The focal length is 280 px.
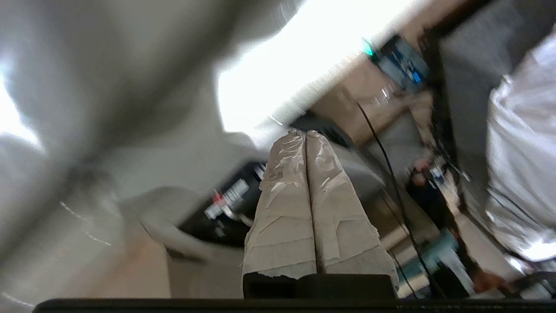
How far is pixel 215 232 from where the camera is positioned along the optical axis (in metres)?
0.706

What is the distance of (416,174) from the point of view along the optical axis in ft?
3.752

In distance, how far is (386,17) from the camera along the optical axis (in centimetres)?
27.8
